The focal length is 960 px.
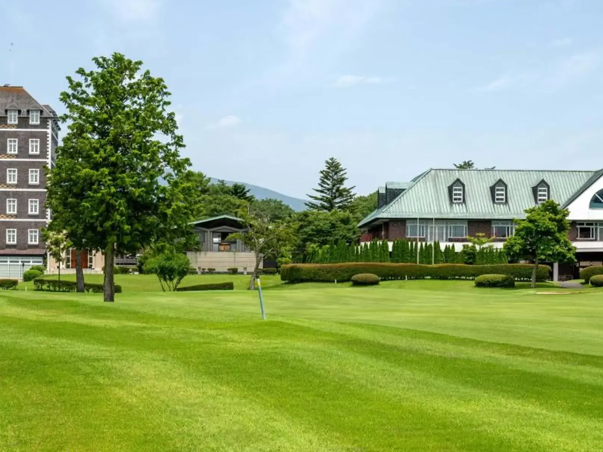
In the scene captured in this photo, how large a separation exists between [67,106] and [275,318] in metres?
28.2

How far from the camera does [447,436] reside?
39.2 ft

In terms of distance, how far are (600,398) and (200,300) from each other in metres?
27.4

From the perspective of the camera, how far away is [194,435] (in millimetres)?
11895

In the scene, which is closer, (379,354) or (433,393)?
(433,393)

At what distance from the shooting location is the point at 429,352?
1929cm

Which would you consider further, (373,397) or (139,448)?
(373,397)

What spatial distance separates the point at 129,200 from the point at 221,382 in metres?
34.7

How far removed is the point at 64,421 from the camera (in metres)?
12.7

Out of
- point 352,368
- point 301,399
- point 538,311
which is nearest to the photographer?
point 301,399

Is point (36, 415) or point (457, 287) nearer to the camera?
point (36, 415)

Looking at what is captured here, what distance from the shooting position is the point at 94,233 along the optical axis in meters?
50.0

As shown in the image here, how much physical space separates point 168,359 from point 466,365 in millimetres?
5489

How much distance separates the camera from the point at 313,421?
12851 mm

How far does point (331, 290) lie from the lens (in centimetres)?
6668

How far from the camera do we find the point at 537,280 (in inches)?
3116

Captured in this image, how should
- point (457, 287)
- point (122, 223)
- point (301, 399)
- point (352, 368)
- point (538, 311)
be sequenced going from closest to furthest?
point (301, 399), point (352, 368), point (538, 311), point (122, 223), point (457, 287)

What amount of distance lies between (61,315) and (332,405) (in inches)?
650

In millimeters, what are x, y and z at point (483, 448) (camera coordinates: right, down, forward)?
(2139, 2628, 11301)

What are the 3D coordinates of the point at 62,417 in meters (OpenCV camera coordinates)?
(-3.27, 2.62, 13.02)

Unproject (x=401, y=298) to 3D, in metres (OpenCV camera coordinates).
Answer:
(5.59, 4.06, 53.82)

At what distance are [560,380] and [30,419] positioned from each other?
8.61m

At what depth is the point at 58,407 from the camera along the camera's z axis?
536 inches
